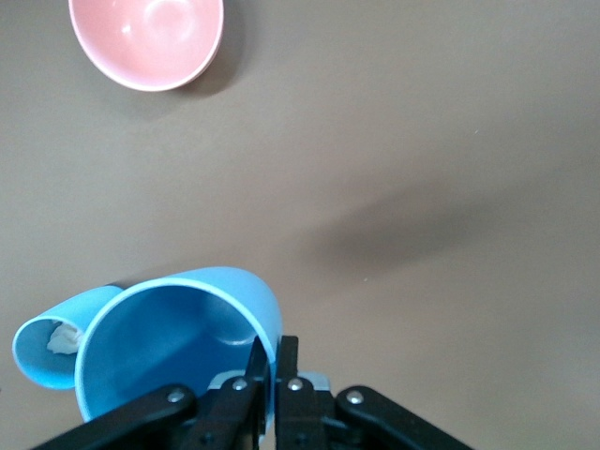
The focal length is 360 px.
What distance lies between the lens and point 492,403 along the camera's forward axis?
467 mm

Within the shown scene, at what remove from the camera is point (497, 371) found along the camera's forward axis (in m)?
0.456

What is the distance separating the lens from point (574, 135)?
0.386m

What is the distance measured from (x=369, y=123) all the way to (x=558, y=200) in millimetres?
230

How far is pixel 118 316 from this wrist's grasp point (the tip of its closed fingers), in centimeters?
7.7

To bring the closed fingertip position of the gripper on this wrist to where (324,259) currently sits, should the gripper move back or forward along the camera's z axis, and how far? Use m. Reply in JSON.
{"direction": "forward", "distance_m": 0.260}

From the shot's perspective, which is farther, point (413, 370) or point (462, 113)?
point (413, 370)

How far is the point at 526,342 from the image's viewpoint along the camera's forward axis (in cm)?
44.5

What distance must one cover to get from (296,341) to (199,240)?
0.294m

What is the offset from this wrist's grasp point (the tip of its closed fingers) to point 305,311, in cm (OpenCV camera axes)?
(1.4, 4.4, 27.6)

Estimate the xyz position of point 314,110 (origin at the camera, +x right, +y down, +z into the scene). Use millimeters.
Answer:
(13, -124, 385)

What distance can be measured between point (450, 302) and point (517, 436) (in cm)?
22.2

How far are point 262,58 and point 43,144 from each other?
10.23 inches

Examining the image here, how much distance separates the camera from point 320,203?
409 mm

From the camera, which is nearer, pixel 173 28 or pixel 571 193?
pixel 173 28

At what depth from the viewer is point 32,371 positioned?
0.355m

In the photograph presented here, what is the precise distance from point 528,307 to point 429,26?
34.1 centimetres

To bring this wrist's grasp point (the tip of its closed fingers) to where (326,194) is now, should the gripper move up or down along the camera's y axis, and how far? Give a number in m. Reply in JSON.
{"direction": "up", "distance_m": 0.095}

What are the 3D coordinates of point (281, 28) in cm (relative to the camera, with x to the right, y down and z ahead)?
(-2.1, -20.1, 36.7)

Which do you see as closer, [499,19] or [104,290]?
[499,19]

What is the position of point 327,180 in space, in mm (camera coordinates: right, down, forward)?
(28, -51, 402)

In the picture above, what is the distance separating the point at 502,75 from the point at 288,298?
1.108 ft

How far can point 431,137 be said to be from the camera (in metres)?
0.389

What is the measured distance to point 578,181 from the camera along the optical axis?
398 mm

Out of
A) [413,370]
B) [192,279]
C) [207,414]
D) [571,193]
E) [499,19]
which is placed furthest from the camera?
[413,370]

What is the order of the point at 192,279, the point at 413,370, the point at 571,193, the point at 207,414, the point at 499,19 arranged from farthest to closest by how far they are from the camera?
the point at 413,370 → the point at 571,193 → the point at 499,19 → the point at 192,279 → the point at 207,414

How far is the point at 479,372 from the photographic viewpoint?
17.97 inches
